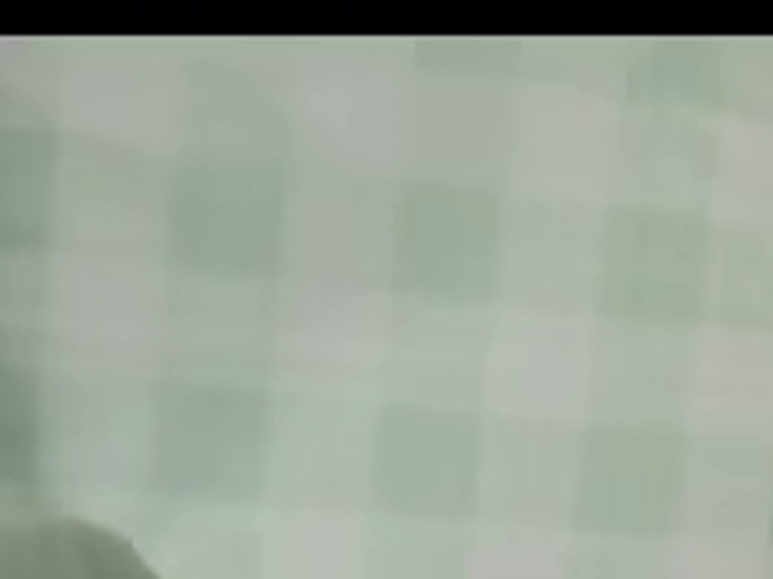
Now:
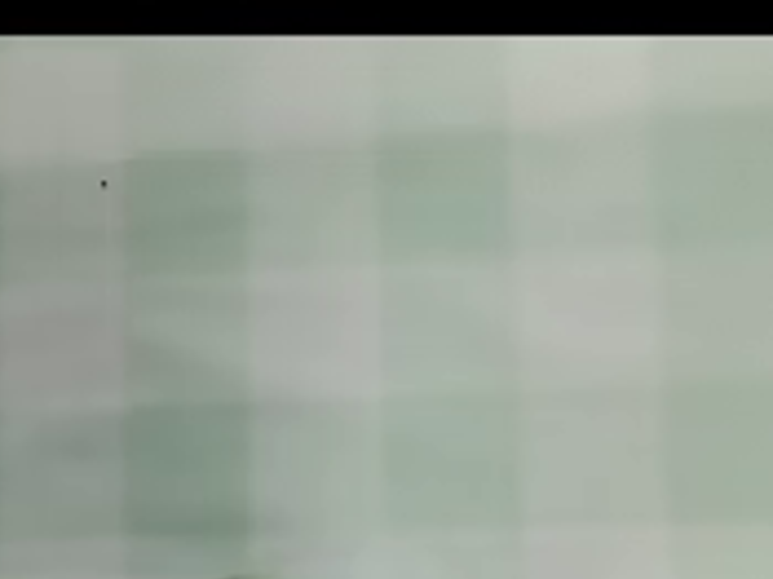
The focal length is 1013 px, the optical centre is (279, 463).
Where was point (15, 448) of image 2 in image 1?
out of view
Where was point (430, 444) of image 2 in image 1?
[207, 209]
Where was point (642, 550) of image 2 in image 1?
[359, 315]
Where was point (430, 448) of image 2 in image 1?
[206, 213]
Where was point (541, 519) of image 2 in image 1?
[287, 282]
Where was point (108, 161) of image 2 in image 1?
out of view
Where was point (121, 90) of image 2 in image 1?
out of view
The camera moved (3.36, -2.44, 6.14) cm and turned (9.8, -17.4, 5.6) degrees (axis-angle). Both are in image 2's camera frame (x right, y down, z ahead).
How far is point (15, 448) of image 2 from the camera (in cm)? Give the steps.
Match in image 1: out of view, so can't triangulate
Depth by eye ≈ 31.6 cm
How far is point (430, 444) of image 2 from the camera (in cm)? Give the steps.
Match in image 1: (207, 209)
Lens distortion: small
Without the rotation = (207, 209) rotated by (-9.8, 17.4, -5.6) degrees = (501, 378)
Parallax in x = 501 - 430 = 71 px
Pixels from centre = 501 - 279 = 222 px
Depth = (focal length · move right - pixels from centre · move ahead) / parallax = (1013 · 3.36 - 222 · 6.14) / 71 = (3403.68 - 1363.08) / 71 = 2040.6 / 71 = 28.7 cm
